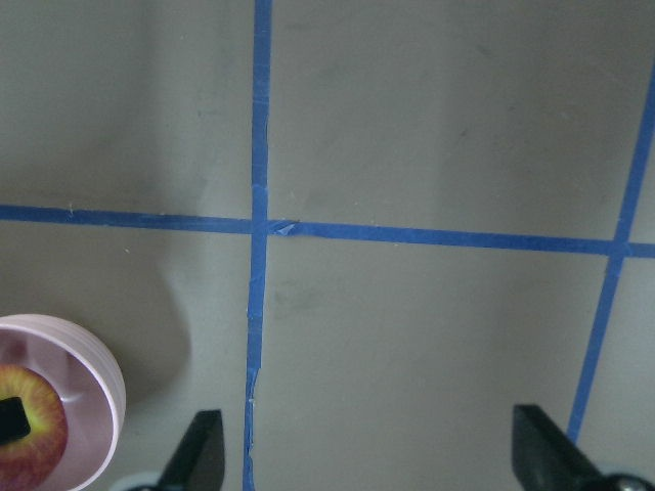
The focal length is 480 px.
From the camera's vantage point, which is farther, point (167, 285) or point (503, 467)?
point (503, 467)

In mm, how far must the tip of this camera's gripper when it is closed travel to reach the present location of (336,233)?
156

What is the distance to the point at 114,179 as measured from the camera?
290 mm

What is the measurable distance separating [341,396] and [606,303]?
0.190m

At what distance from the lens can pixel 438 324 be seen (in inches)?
12.57

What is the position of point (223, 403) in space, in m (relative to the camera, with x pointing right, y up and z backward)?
(-0.074, -0.110, -0.334)

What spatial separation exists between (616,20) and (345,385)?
279mm

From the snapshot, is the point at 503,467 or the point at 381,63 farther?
the point at 503,467

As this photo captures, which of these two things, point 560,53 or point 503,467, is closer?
point 560,53

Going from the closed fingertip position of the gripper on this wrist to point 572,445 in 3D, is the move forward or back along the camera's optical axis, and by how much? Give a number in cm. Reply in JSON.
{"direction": "back", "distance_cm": 4.2}

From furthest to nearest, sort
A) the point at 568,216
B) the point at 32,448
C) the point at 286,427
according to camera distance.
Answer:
the point at 286,427
the point at 568,216
the point at 32,448

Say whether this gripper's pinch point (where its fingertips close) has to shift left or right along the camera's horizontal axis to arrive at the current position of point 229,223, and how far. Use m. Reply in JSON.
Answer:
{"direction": "left", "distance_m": 0.074}

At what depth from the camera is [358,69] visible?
0.274 meters

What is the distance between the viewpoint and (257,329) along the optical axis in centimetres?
31.9

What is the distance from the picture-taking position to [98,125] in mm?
281

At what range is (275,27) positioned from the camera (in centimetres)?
26.8

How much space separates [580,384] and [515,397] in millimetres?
47

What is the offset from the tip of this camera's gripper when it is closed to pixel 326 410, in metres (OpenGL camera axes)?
(-0.013, -0.058, -0.176)

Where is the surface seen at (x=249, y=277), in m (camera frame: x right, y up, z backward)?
(-0.052, -0.020, -0.309)

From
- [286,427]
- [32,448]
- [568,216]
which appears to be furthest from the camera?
[286,427]

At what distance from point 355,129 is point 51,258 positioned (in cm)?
20.9

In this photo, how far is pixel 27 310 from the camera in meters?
0.313

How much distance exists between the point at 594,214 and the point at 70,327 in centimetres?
33.1

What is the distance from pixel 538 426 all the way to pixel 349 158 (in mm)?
195

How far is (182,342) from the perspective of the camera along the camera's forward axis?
0.321 m

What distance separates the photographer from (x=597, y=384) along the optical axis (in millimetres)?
334

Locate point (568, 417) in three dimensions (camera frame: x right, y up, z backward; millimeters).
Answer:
(173, -123, -342)
